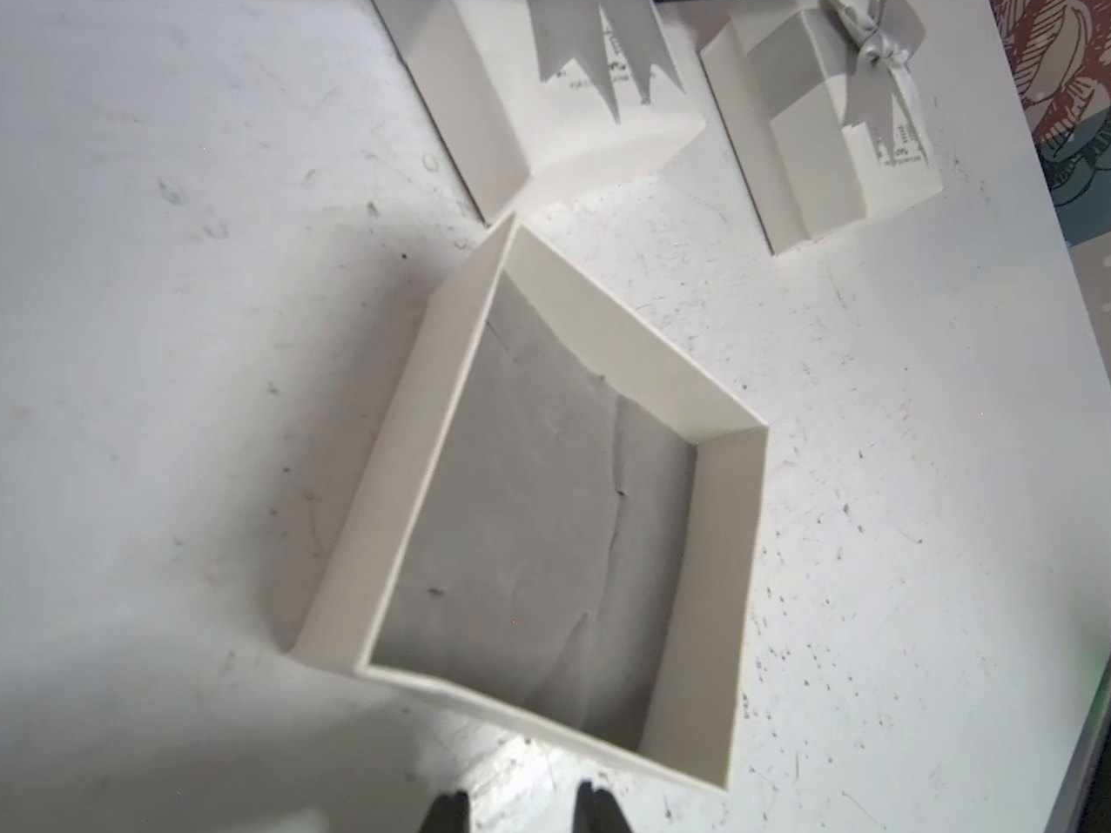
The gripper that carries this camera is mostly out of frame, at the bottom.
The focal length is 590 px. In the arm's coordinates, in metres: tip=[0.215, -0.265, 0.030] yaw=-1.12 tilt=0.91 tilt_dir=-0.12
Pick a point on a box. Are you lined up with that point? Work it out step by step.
Box: pixel (538, 142)
Going straight down, the gripper lands at: (464, 793)
Offset right in the picture ≈ 0.002 m
Offset up in the picture ≈ 0.121 m
Picture right, in the arm's axes = (cos(yaw), sin(yaw)) = (cos(-1.12), sin(-1.12)) = (0.436, -0.900)
Picture up, in the arm's axes = (-sin(yaw), cos(yaw)) = (0.900, 0.436)
Move = offset right × picture right + offset up × picture up = 0.002 × (0.436, -0.900) + 0.121 × (0.900, 0.436) = (0.110, 0.051) m
Goal = tip + move = (0.215, -0.265) + (0.110, 0.051) = (0.325, -0.214) m
Distance to move = √(0.110² + 0.051²) = 0.121 m
Lined up (within 0.02 m)? 0.121 ≥ 0.02, so no
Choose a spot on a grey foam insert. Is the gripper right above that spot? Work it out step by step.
Grey foam insert: pixel (533, 595)
Going straight down, the gripper lands at: (464, 793)
Offset right in the picture ≈ 0.009 m
Offset up in the picture ≈ 0.035 m
Picture right, in the arm's axes = (cos(yaw), sin(yaw)) = (cos(-1.12), sin(-1.12)) = (0.436, -0.900)
Picture up, in the arm's axes = (-sin(yaw), cos(yaw)) = (0.900, 0.436)
Move = offset right × picture right + offset up × picture up = 0.009 × (0.436, -0.900) + 0.035 × (0.900, 0.436) = (0.035, 0.007) m
Goal = tip + move = (0.215, -0.265) + (0.035, 0.007) = (0.250, -0.258) m
Distance to move = √(0.035² + 0.007²) = 0.036 m
Lined up (within 0.02 m)? 0.036 ≥ 0.02, so no
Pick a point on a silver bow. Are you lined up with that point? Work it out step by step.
Silver bow: pixel (886, 33)
Going straight down, the gripper lands at: (464, 793)
Offset right in the picture ≈ 0.126 m
Offset up in the picture ≈ 0.209 m
Picture right, in the arm's axes = (cos(yaw), sin(yaw)) = (cos(-1.12), sin(-1.12)) = (0.436, -0.900)
Picture up, in the arm's axes = (-sin(yaw), cos(yaw)) = (0.900, 0.436)
Move = offset right × picture right + offset up × picture up = 0.126 × (0.436, -0.900) + 0.209 × (0.900, 0.436) = (0.243, -0.022) m
Goal = tip + move = (0.215, -0.265) + (0.243, -0.022) = (0.458, -0.287) m
Distance to move = √(0.243² + (-0.022)²) = 0.244 m
Lined up (within 0.02 m)? 0.244 ≥ 0.02, so no
